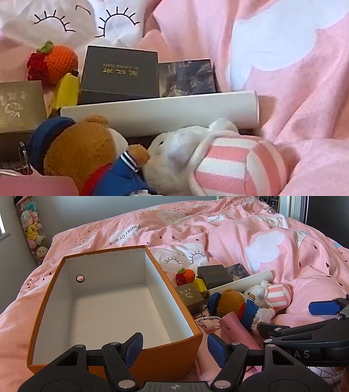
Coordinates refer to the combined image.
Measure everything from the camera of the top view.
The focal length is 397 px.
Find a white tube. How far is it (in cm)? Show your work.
Pixel: (166, 110)
Endpoints: (159, 98), (161, 133)
Size in pixels = sqrt((161 - 159)**2 + (133 - 98)**2) = 35 px
Physical size ~ 2.8 cm
Distance from the camera = focal length * physical size / size in pixels = 397 * 2.8 / 35 = 31.8 cm
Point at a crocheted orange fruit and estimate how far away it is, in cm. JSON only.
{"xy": [55, 63], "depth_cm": 40.0}
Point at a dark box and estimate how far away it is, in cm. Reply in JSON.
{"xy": [121, 76], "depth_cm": 38.0}
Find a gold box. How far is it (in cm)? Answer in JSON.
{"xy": [11, 122], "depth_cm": 32.1}
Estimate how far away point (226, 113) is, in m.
0.299
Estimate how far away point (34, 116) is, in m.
0.331
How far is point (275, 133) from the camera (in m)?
0.292
